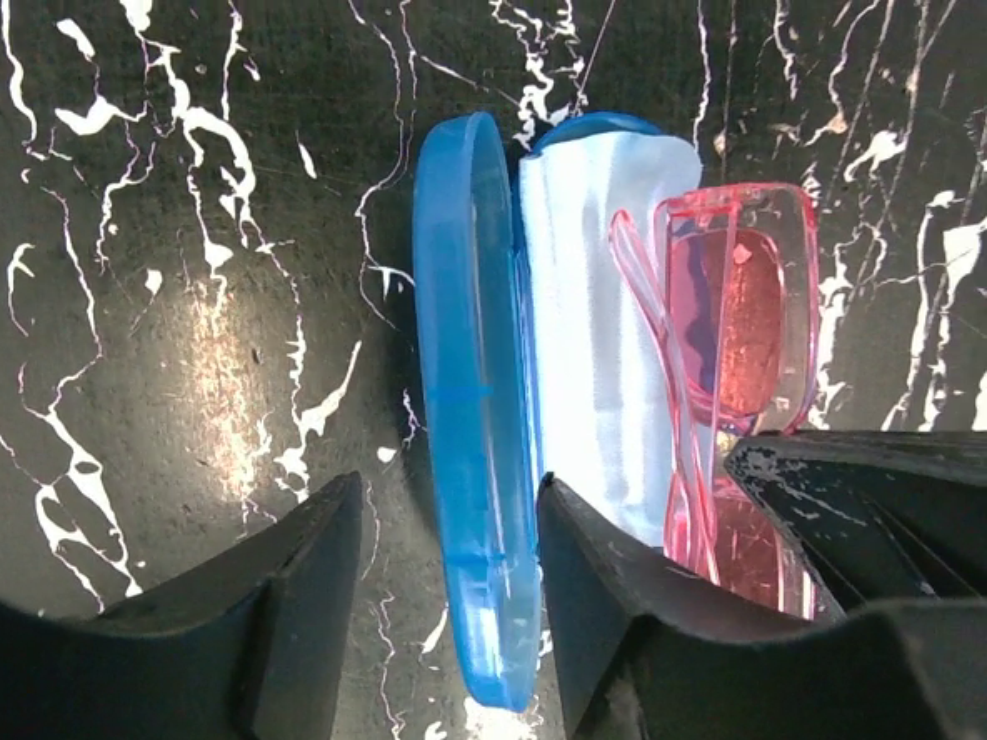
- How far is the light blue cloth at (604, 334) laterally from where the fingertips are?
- Right 4.4 centimetres
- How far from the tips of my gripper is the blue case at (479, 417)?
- 1.9 centimetres
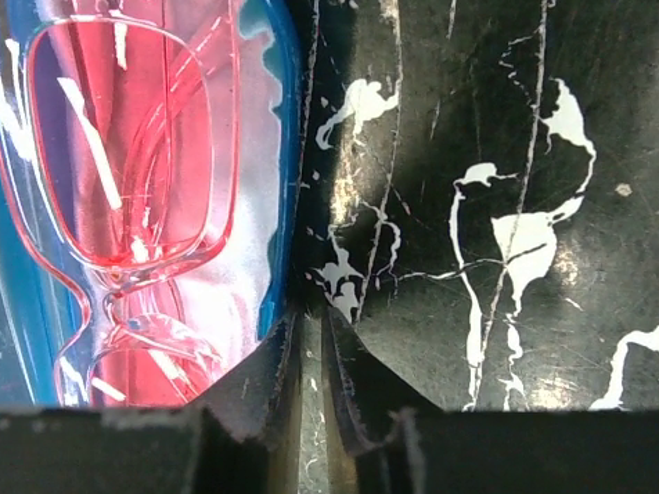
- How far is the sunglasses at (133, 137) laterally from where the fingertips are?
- Left 3.6 centimetres
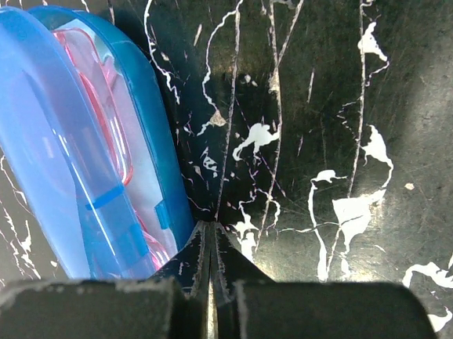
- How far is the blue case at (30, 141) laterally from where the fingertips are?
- Left 5.9 centimetres
